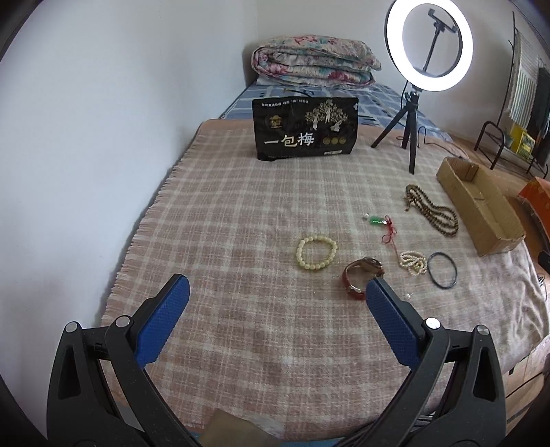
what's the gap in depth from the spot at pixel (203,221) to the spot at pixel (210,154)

145 mm

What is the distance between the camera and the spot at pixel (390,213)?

350 mm

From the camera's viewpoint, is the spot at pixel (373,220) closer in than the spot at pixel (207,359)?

no

